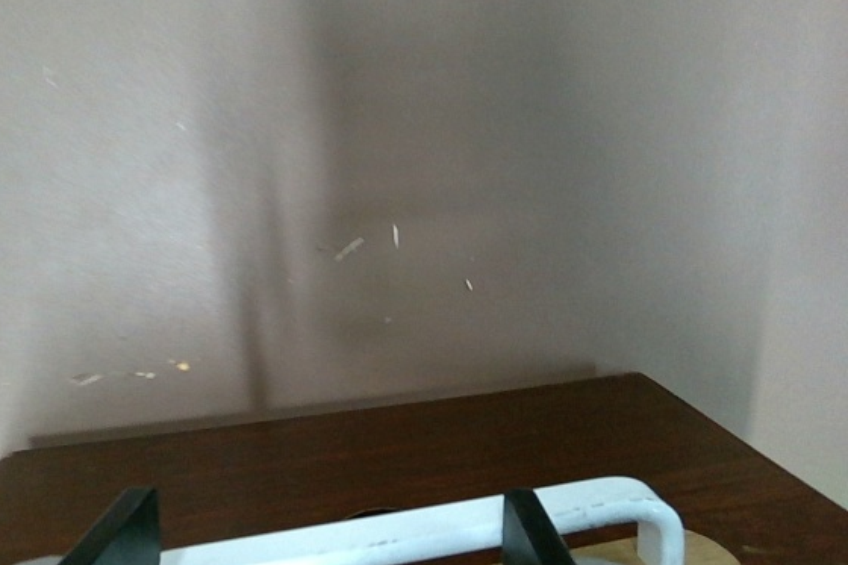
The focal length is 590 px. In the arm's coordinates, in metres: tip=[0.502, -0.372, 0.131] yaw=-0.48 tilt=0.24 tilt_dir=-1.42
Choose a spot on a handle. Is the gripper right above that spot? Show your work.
Handle: at (409, 533)
Spot straight below the gripper: (307, 330)
Offset right in the image ≈ 0.022 m
Offset up in the image ≈ -0.011 m
Image right, in the arm's axes = (cos(yaw), sin(yaw)) = (cos(-0.48), sin(-0.48)) = (0.887, -0.462)
Image up, in the arm's axes = (-sin(yaw), cos(yaw)) = (0.462, 0.887)
Move = offset right · image right + offset up · image up = 0.022 · (0.887, -0.462) + (-0.011) · (0.462, 0.887) = (0.014, -0.020) m
Goal = tip + move = (0.502, -0.372) + (0.014, -0.020) = (0.516, -0.392) m
Distance to move = √(0.014² + (-0.020)²) = 0.024 m
Lined up (within 0.02 m)? 0.024 ≥ 0.02, so no
